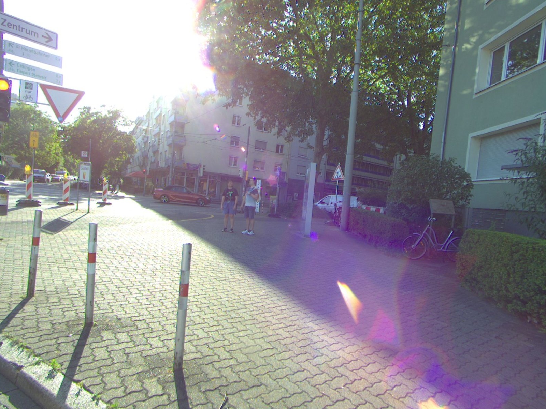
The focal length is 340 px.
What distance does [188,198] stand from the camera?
25.8 metres

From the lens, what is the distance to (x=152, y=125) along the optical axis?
200 ft

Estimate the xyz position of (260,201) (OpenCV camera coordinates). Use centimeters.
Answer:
(-39, -9, 1056)

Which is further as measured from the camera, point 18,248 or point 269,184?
point 269,184

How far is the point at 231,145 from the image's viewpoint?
46.6 metres

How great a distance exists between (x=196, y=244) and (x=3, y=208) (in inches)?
150

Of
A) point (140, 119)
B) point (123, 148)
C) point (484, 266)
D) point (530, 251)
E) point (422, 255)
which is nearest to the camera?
point (530, 251)

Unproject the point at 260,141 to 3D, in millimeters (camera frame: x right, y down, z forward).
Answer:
(-1828, -8675, 48274)

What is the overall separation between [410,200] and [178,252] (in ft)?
21.7

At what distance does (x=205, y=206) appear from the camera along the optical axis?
2697 cm

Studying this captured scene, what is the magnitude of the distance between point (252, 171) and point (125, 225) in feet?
124

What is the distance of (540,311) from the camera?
13.3ft

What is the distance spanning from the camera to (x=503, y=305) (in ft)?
15.6

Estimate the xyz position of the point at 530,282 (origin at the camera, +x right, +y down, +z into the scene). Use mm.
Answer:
(3274, 953, 4210)

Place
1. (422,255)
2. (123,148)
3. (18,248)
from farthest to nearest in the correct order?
(123,148) > (422,255) > (18,248)

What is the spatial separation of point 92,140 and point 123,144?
4.69 meters

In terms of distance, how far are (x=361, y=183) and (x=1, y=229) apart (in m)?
60.7

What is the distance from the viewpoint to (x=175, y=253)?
693 centimetres

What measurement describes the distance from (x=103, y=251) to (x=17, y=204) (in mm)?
10459

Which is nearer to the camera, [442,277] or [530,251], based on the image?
[530,251]

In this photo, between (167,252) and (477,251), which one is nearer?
(477,251)

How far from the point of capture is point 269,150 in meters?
49.1

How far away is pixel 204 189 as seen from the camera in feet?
161
